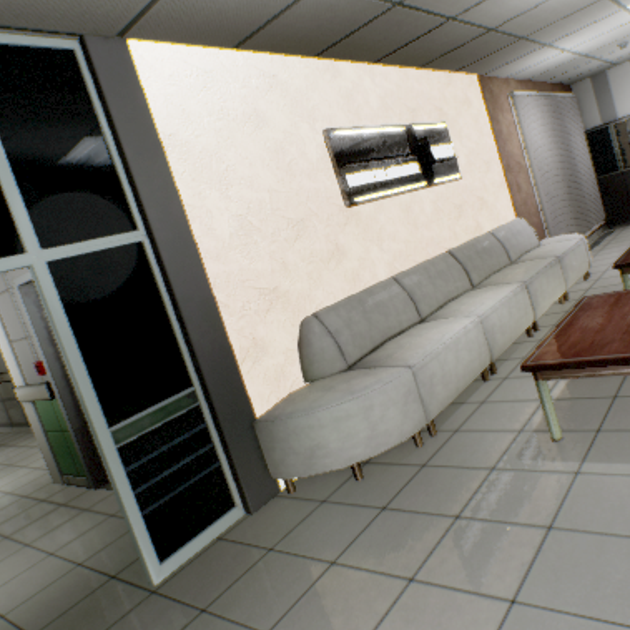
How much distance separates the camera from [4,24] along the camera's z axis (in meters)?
2.97

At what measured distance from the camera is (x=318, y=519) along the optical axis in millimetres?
3362

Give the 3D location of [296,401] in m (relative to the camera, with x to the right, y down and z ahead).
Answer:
(-0.12, 0.60, 3.76)

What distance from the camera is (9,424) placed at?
10.5 m

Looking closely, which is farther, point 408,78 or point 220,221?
point 408,78

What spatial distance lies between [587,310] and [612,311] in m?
0.25

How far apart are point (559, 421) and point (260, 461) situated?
2081 mm

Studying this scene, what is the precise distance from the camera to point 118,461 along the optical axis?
3.21m

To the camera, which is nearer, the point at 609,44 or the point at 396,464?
the point at 396,464

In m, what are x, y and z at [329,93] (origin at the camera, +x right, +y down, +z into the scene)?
(0.16, -2.14, 5.06)

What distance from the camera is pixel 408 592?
244 centimetres

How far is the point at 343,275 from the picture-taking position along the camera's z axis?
15.8ft

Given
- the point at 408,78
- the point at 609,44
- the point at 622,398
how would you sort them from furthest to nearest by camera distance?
the point at 609,44, the point at 408,78, the point at 622,398

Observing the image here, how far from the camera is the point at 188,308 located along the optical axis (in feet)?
11.8

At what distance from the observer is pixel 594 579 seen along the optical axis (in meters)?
2.13

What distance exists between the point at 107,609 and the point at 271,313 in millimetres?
2131

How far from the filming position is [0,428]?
10.8 m

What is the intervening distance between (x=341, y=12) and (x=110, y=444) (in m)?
3.53

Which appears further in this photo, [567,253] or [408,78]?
[567,253]

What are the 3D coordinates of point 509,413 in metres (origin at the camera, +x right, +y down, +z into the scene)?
(1.46, 0.73, 3.92)

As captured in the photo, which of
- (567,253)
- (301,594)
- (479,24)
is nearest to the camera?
(301,594)

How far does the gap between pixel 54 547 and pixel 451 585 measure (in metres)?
3.33

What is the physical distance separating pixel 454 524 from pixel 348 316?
2.02 m
